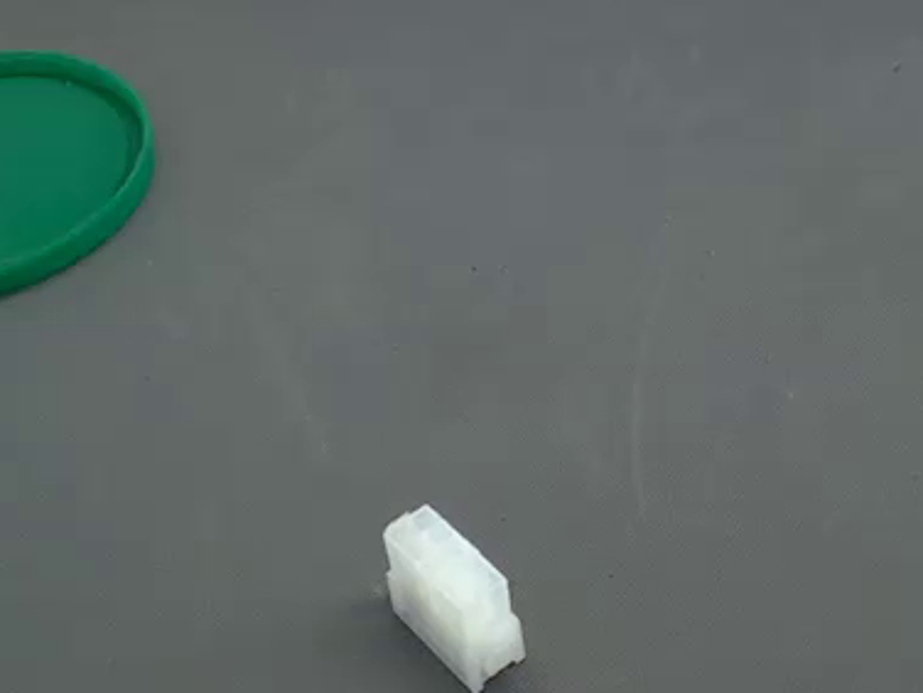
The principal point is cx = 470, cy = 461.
From the gripper camera's point of view, where exactly is the tiny white terminal? Please answer with x, y, z in inches using the axes x right, y up, z backward. Answer: -0.1, -0.9, -9.9
